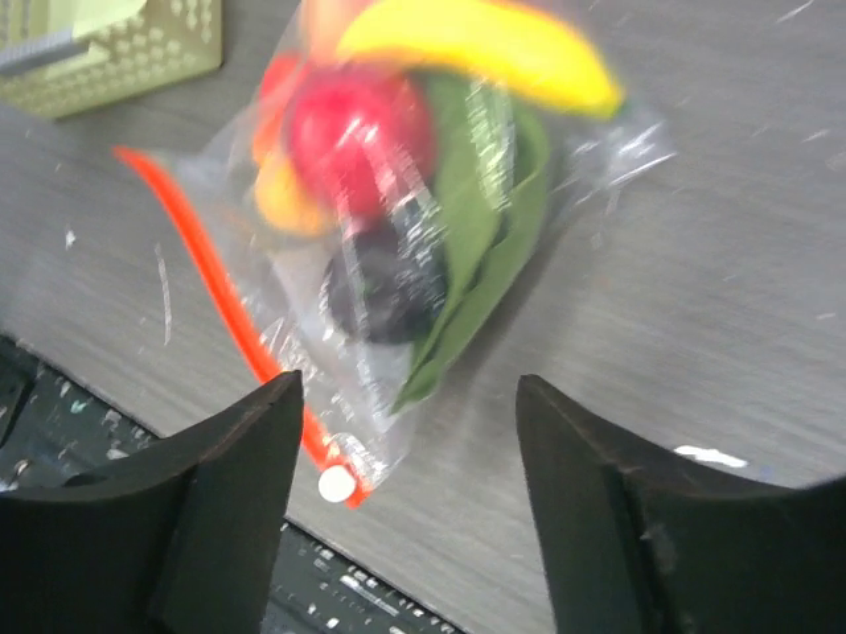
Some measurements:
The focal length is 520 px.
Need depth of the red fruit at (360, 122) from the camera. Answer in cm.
23.2 cm
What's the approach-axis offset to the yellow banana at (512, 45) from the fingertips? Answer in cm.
15.9 cm
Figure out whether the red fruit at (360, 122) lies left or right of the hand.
left
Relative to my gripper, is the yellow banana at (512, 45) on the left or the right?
right
